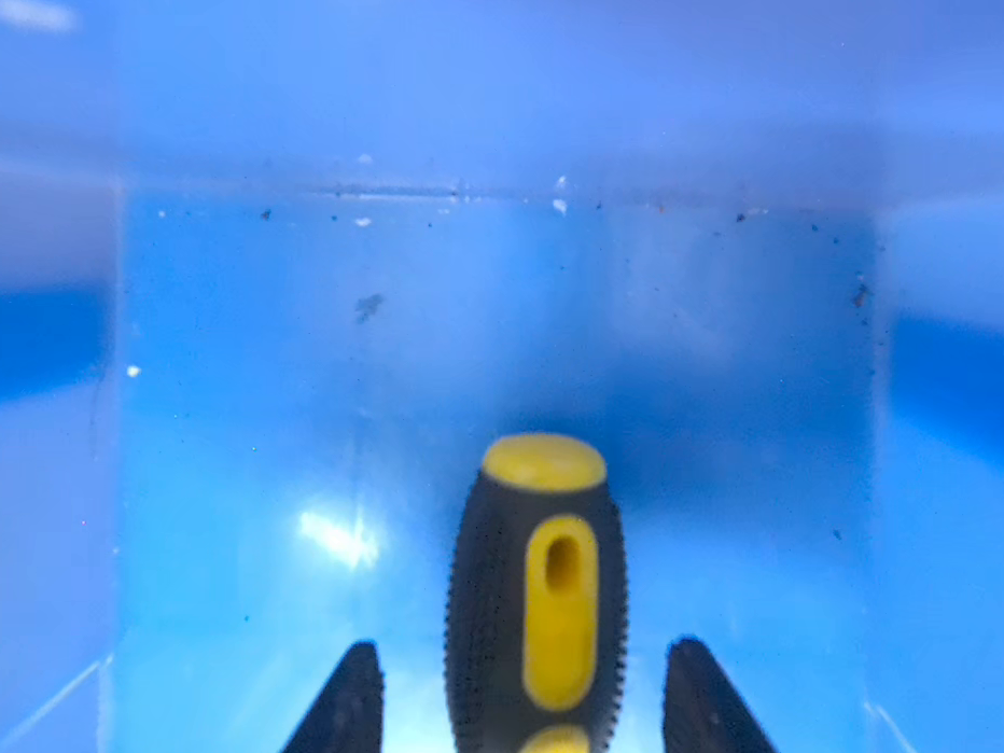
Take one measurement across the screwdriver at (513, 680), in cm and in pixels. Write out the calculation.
Physical span ≈ 2.4 cm
Opposite edges: (446, 679), (622, 684)
Span in the image = √((622 - 446)² + (684 - 679)²) = 176 px
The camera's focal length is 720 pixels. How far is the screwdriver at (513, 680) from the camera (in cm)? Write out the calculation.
Depth = focal length · physical span / span in the image = 720 · 2.4 / 176 = 9.8 cm
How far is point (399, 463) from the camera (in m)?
0.121
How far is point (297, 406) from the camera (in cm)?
12.1
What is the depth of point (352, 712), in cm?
8.0
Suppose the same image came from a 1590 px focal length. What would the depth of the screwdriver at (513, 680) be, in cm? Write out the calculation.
Depth = focal length · physical span / span in the image = 1590 · 2.4 / 176 = 21.7 cm
